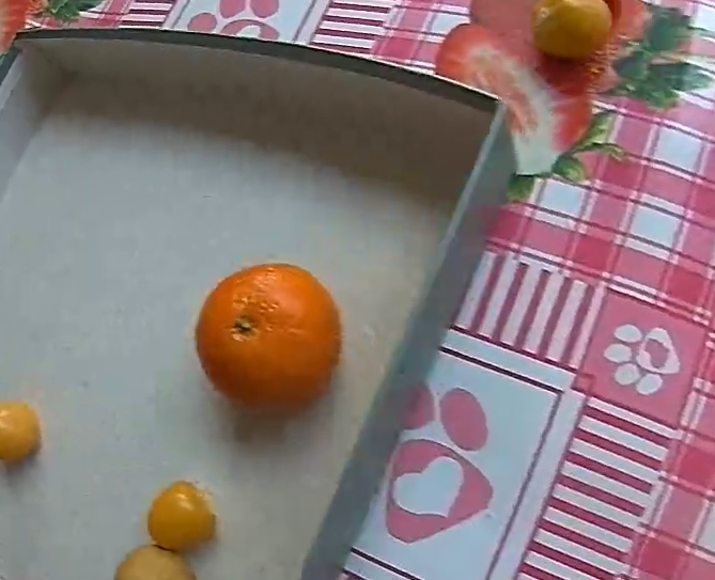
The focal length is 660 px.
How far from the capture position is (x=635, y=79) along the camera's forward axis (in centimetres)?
18.7

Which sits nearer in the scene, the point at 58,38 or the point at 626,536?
the point at 626,536

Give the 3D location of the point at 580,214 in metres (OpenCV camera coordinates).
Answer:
(0.063, -0.023, 0.181)

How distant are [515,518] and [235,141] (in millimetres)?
152

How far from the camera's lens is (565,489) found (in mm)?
162

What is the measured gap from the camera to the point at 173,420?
0.203 meters

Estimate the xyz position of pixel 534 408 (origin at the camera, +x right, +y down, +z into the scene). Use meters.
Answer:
(0.048, 0.031, 0.171)

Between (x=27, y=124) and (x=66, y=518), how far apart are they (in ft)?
0.555

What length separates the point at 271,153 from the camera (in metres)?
0.216

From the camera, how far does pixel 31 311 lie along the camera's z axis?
23.9cm

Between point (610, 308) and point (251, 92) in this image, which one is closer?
point (610, 308)

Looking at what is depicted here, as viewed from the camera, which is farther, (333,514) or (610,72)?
(610,72)

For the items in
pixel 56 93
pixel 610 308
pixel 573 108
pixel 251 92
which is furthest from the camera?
pixel 56 93

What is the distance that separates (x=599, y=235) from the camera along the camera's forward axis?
0.178m

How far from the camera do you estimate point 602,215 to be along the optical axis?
0.179m

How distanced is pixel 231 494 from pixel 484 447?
7.7 cm

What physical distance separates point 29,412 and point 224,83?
0.444ft

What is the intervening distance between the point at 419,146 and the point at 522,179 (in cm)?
3.2

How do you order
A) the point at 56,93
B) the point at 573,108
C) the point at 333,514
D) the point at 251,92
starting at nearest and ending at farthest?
the point at 333,514, the point at 573,108, the point at 251,92, the point at 56,93

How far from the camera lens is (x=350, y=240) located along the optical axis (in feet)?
0.649

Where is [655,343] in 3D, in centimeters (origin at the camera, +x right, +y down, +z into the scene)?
(7.9, 1.2, 16.4)

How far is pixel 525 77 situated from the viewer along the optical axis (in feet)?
0.653
